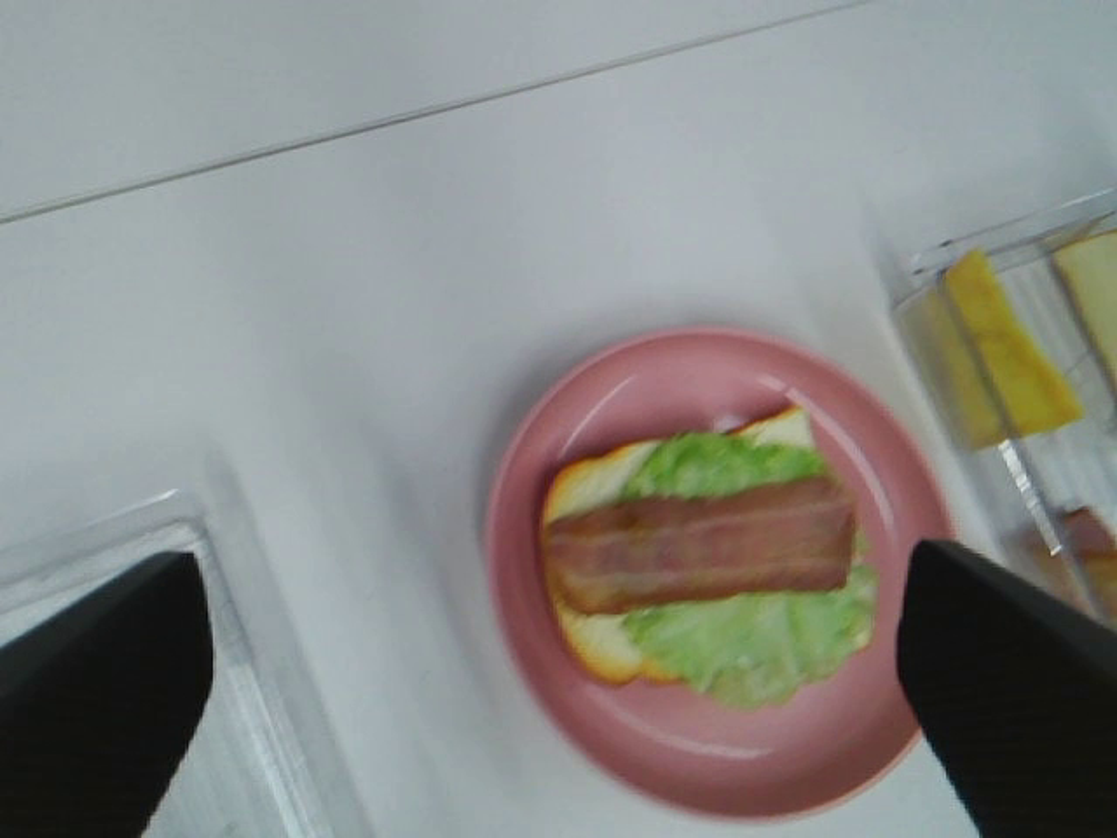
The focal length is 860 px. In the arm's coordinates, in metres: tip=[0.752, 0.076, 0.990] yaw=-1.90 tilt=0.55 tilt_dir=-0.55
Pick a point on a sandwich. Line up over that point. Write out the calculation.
Sandwich: at (704, 568)
Going straight down, the gripper lands at: (458, 554)
Error right in the image: about 0.101 m
Error up in the image: about -0.004 m
Image right, in the arm's axes = (cos(yaw), sin(yaw)) = (cos(-1.90), sin(-1.90)) = (-0.323, -0.946)
Image up, in the arm's axes = (-sin(yaw), cos(yaw)) = (0.946, -0.323)
Move = error right * image right + error up * image up = 0.101 * (-0.323, -0.946) + (-0.004) * (0.946, -0.323) = (-0.036, -0.094) m
Target = tip + move = (0.752, 0.076) + (-0.036, -0.094) = (0.716, -0.018) m
Distance to move = sqrt((-0.036)^2 + (-0.094)^2) = 0.101 m
Lined up before moving (within 0.02 m)? 0.101 >= 0.02, so no
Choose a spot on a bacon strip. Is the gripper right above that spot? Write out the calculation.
Bacon strip: at (618, 557)
Going straight down, the gripper lands at: (458, 554)
Error right in the image: about 0.065 m
Error up in the image: about 0.000 m
Image right, in the arm's axes = (cos(yaw), sin(yaw)) = (cos(-1.90), sin(-1.90)) = (-0.323, -0.946)
Image up, in the arm's axes = (-sin(yaw), cos(yaw)) = (0.946, -0.323)
Move = error right * image right + error up * image up = 0.065 * (-0.323, -0.946) + 0.000 * (0.946, -0.323) = (-0.021, -0.061) m
Target = tip + move = (0.752, 0.076) + (-0.021, -0.061) = (0.731, 0.015) m
Distance to move = sqrt((-0.021)^2 + (-0.061)^2) = 0.065 m
Lined up (within 0.02 m)? 0.065 >= 0.02, so no
